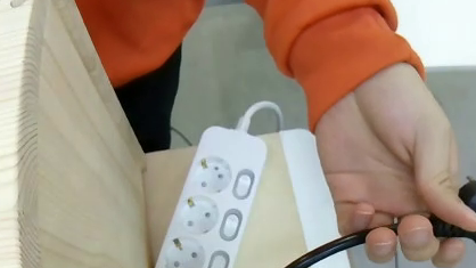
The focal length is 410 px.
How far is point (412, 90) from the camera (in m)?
0.224
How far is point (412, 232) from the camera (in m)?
0.218
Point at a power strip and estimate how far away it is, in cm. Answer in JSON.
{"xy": [198, 254], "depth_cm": 37.3}
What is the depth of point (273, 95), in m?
1.589
